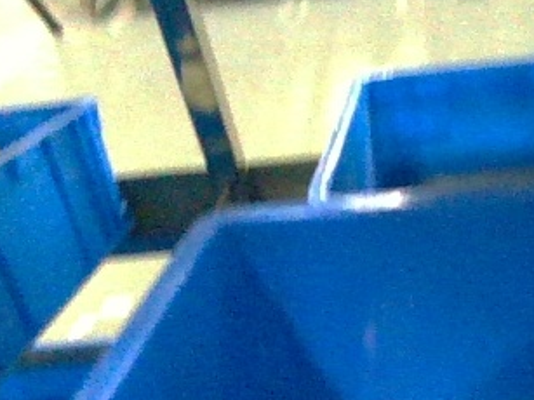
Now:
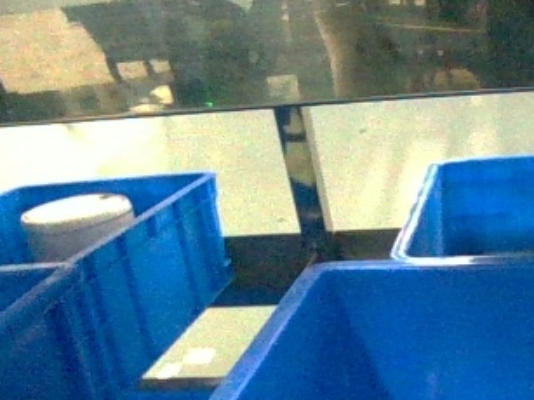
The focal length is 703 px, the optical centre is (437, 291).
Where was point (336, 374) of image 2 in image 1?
[247, 350]
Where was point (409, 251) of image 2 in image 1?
[332, 187]
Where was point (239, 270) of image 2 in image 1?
[140, 214]
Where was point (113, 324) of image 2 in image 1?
out of view
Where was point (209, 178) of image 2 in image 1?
[88, 107]
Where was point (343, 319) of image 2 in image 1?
[251, 279]
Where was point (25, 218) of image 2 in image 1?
out of view
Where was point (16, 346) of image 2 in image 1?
out of view
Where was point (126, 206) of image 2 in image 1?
out of view
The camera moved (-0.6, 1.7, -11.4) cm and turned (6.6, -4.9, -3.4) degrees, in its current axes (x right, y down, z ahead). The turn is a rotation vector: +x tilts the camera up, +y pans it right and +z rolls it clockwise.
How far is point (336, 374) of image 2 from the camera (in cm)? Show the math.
Same point in image 1: (247, 350)
Lens distortion: small
Corrected for the turn = (247, 350) rotated by (-6.6, 4.9, 3.4) degrees = (302, 421)
Parallax in y = 421 - 374 = 47 px
Pixels from centre = 421 - 291 = 130 px
Depth = (focal length × move down - pixels from centre × move ahead) / parallax = (703 × 1.7 - 130 × (-11.4)) / 47 = (1195.1 - (-1482)) / 47 = 2677.1 / 47 = 57.0 cm
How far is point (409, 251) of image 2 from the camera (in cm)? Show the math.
Same point in image 1: (332, 187)
Lens distortion: small
Corrected for the turn = (332, 187) rotated by (-6.6, 4.9, 3.4) degrees = (397, 265)
Parallax in y = 265 - 251 = 14 px
Pixels from centre = 265 - 291 = -26 px
Depth = (focal length × move down - pixels from centre × move ahead) / parallax = (703 × 1.7 - (-26) × (-11.4)) / 14 = (1195.1 - 296.4) / 14 = 898.7 / 14 = 64.2 cm
